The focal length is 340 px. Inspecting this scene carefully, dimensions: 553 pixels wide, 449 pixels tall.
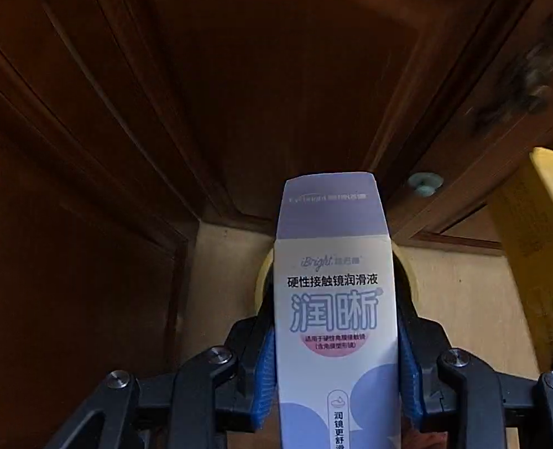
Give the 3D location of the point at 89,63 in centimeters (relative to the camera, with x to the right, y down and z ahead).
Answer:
(-16.6, -13.1, 23.6)

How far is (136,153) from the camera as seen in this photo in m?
0.38

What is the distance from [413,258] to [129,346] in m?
0.58

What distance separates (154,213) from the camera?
465mm

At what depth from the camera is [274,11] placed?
17.1 cm

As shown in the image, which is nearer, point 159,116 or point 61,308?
point 61,308

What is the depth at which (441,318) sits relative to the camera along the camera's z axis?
2.206ft

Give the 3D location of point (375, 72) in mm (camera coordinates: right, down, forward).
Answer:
(64, -101, 204)

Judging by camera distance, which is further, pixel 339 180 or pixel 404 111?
pixel 404 111

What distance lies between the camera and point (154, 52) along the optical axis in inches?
8.77

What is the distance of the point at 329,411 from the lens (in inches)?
3.34

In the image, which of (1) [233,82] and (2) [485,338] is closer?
(1) [233,82]

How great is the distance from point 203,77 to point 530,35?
23.0cm

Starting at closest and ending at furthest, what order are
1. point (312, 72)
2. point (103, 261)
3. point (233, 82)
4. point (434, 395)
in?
point (434, 395) < point (312, 72) < point (233, 82) < point (103, 261)

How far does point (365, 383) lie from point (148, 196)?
0.41 meters

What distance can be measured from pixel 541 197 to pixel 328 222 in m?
0.09

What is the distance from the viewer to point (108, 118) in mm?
301

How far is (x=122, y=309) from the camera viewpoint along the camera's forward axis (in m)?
0.40

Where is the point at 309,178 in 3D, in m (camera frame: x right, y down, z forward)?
(0.011, -0.015, 0.112)

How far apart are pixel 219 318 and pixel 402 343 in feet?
2.12

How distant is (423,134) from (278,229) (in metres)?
0.21

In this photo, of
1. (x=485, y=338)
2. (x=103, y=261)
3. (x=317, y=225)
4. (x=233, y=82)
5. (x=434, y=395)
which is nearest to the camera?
(x=434, y=395)

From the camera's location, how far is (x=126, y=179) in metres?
0.37
